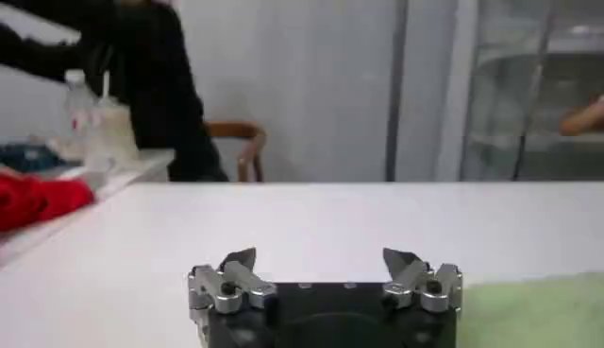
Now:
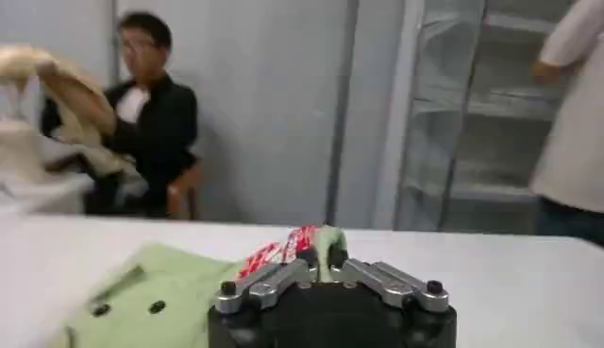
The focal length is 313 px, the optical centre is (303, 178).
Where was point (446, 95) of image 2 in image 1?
[520, 37]
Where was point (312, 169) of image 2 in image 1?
[369, 132]
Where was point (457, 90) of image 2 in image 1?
[533, 30]
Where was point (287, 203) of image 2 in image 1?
[345, 168]
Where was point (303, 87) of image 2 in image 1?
[355, 47]
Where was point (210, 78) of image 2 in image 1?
[263, 50]
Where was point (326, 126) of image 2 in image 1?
[381, 86]
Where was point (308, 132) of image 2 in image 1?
[363, 95]
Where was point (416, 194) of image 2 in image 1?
[483, 150]
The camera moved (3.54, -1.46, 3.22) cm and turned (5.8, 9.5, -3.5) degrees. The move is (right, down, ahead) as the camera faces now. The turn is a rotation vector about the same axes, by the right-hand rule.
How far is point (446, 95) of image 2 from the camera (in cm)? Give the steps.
Match in image 1: (520, 37)
Lens distortion: small
Corrected for the turn = (520, 37) rotated by (-5.8, -9.5, 3.5) degrees = (451, 95)
Parallax in x = 451 - 446 = 5 px, too small to triangulate
Estimated depth: about 126.5 cm
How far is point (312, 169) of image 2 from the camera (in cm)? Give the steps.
Match in image 1: (369, 132)
Lens distortion: small
Corrected for the turn = (369, 132) rotated by (-5.8, -9.5, 3.5) degrees = (317, 167)
Parallax in x = 317 - 312 = 5 px, too small to triangulate
Estimated depth: about 191.7 cm
